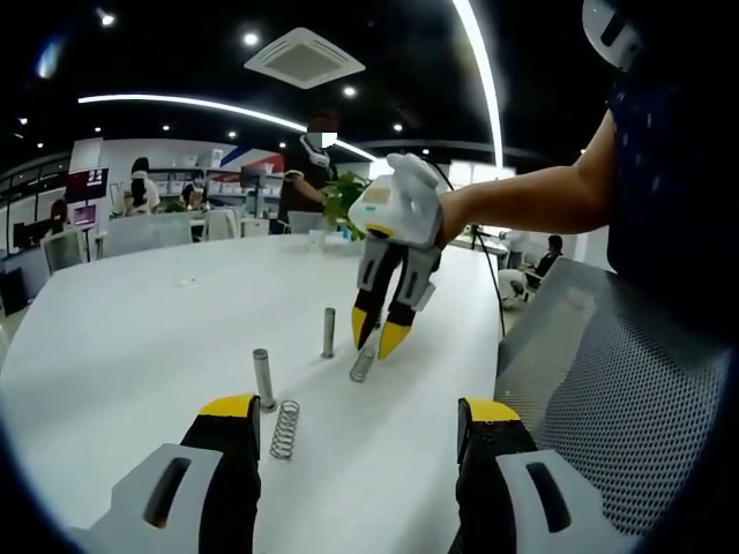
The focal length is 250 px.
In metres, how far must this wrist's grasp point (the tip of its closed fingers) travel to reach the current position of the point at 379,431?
0.09

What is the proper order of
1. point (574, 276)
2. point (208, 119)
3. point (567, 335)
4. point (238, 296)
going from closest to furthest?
point (567, 335), point (574, 276), point (238, 296), point (208, 119)

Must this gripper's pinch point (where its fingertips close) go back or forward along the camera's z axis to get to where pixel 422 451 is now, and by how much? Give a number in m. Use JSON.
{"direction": "forward", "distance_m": 0.040}

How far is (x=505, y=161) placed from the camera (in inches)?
150.04

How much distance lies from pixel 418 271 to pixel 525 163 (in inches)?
199.65

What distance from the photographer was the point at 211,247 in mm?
875

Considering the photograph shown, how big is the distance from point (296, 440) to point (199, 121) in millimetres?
5482

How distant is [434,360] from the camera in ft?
0.95

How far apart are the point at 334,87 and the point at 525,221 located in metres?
3.87

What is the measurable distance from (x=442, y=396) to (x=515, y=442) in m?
0.17

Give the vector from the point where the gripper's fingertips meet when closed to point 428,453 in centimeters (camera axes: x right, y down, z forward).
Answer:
(4.5, 7.2, 3.9)

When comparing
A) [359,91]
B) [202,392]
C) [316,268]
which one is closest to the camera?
[202,392]

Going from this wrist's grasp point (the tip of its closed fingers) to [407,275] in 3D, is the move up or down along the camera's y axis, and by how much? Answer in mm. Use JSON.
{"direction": "up", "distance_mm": 70}

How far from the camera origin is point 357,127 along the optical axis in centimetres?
407.3

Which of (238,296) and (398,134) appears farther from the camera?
(398,134)

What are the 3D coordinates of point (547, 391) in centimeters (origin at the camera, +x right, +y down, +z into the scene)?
(19.4, 11.3, 19.0)

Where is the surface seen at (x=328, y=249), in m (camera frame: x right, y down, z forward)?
(-0.159, -0.153, 1.003)

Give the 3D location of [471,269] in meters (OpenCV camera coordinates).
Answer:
(0.444, -0.073, 0.966)

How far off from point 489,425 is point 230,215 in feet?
10.15

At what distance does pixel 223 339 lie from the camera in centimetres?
26.8

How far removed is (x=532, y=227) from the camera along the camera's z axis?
0.891 ft

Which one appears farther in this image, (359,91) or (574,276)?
(359,91)

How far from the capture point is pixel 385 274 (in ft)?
0.87

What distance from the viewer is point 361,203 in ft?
0.66

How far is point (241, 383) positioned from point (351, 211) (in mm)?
194

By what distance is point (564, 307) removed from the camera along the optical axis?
0.24 metres
